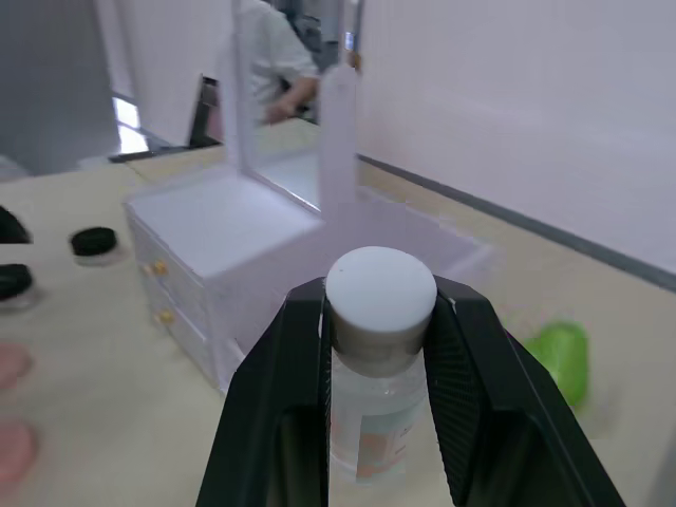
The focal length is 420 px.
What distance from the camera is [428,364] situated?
8.7cm

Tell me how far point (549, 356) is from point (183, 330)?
0.300m

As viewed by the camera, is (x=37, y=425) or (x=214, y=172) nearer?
(x=37, y=425)

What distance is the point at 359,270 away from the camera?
0.087 meters

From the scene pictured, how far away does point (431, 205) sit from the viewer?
704 mm

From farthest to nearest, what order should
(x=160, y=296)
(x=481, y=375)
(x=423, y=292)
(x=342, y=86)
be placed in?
(x=160, y=296)
(x=342, y=86)
(x=423, y=292)
(x=481, y=375)

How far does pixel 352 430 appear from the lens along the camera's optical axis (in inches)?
4.11

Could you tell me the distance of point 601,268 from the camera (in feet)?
1.792

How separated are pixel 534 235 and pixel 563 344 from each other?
0.413 meters

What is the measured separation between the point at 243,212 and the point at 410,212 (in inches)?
5.70

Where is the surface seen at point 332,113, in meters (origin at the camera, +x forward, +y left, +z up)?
(0.303, 0.006, 0.100)

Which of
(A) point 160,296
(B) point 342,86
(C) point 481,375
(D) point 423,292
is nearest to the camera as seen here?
(C) point 481,375

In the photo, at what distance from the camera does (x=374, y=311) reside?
0.264 feet

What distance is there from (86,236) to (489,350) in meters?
0.533

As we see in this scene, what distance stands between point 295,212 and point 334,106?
0.333 ft

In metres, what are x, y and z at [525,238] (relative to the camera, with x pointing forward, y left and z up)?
(0.607, -0.272, 0.017)

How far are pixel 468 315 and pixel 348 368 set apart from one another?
0.098 ft

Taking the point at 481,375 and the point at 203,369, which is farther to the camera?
the point at 203,369

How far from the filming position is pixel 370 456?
112 mm

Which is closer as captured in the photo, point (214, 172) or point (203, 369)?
point (203, 369)

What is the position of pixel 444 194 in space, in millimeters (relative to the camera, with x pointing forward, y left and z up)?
(791, -198, 105)

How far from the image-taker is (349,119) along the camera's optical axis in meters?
0.321

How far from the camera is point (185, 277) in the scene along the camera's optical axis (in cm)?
31.1
